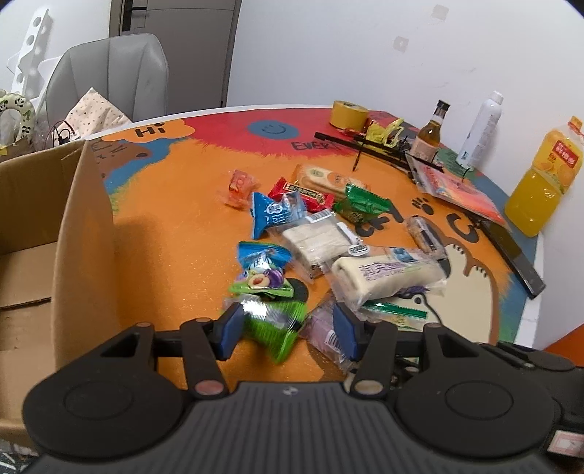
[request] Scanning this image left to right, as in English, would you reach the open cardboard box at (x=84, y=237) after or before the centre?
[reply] before
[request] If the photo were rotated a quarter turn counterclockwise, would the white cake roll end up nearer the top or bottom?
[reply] top
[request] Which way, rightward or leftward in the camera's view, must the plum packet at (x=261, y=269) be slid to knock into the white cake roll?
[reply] rightward
